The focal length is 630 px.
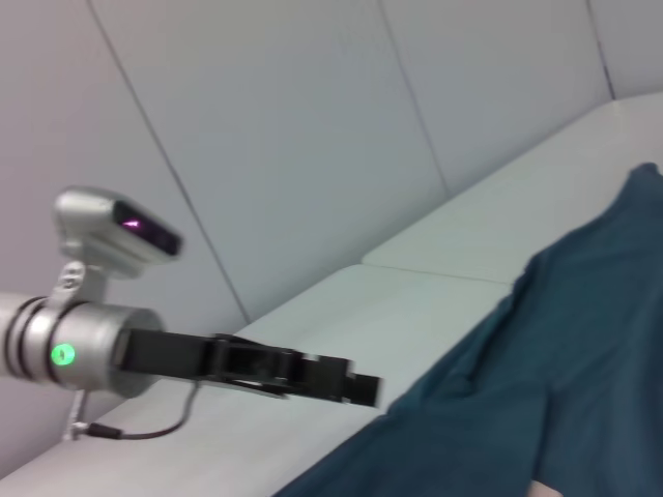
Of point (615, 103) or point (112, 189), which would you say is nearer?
point (112, 189)

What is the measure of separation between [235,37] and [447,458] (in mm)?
625

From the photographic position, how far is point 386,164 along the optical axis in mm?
965

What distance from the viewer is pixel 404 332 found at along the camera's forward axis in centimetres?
63.1

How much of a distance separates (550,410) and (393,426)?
11.5 centimetres

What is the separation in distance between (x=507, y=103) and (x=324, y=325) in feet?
1.78

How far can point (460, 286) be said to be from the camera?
0.68 metres

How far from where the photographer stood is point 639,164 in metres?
0.79

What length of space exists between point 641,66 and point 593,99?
0.10m

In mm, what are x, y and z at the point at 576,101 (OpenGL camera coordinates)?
(422, 263, -1115)

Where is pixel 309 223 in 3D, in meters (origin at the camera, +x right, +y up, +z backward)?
(-0.041, 0.041, -0.921)

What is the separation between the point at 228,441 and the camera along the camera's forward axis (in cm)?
58.3

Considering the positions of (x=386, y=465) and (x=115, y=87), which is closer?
(x=386, y=465)

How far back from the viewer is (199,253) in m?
0.85

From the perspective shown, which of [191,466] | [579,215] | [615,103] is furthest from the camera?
[615,103]

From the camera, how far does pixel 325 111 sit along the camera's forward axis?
90.8 centimetres

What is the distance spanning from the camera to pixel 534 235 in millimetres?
719

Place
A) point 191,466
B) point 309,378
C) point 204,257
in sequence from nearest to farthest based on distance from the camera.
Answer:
1. point 309,378
2. point 191,466
3. point 204,257

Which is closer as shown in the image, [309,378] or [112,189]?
[309,378]

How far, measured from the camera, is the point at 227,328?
0.88m

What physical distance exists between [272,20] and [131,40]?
19.0cm

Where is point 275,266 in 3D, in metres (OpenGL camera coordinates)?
(-0.090, -0.022, -0.906)

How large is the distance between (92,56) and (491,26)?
60.6 cm
